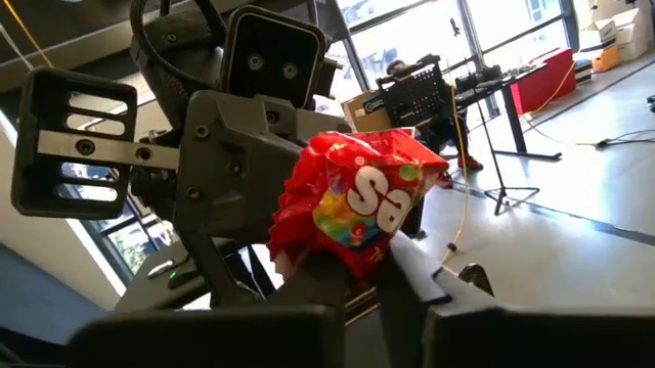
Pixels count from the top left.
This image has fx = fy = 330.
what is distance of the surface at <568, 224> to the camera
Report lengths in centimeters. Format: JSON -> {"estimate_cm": 200.1}
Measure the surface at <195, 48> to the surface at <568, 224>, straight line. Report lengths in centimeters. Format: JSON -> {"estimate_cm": 237.0}
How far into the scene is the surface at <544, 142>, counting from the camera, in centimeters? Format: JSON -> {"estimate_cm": 312.5}
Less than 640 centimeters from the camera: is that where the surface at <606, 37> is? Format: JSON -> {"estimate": true}
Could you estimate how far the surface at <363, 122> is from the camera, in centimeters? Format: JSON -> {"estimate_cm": 231.6}
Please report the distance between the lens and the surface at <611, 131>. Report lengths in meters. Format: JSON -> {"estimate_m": 2.806}
